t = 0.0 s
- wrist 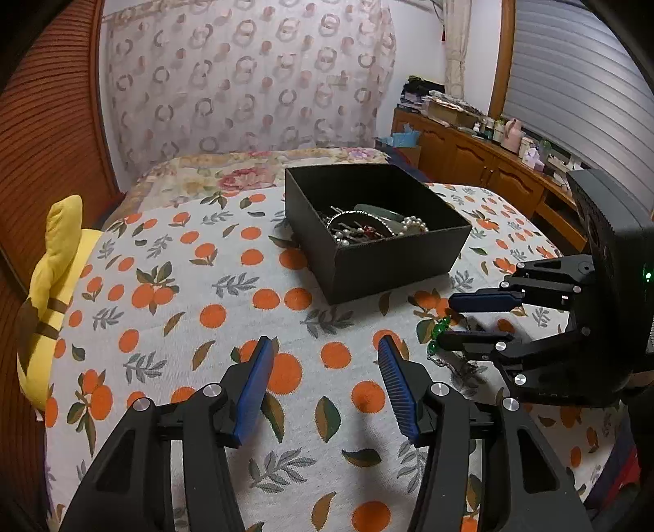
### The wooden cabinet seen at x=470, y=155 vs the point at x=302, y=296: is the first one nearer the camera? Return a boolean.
false

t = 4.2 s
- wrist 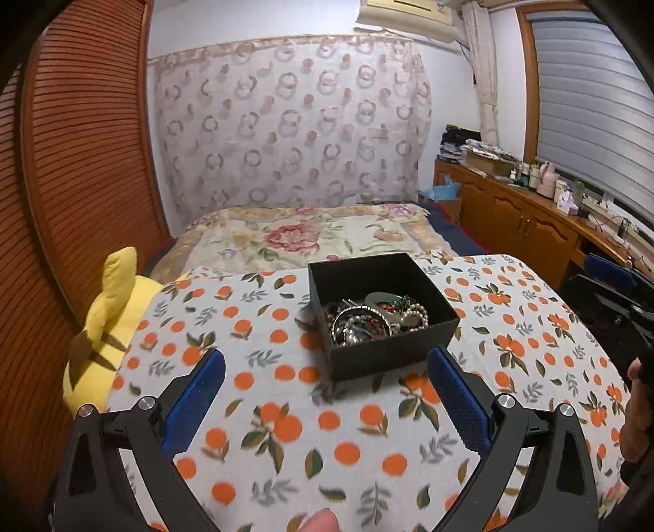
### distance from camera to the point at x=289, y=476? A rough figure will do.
~151 mm

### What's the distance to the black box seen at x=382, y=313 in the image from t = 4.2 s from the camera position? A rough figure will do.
~257 mm

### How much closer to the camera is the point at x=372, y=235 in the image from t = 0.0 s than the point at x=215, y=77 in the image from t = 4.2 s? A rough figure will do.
1151 mm

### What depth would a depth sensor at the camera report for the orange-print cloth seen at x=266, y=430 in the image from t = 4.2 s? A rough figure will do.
~185 mm

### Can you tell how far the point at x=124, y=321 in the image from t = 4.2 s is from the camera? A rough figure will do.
~405 mm

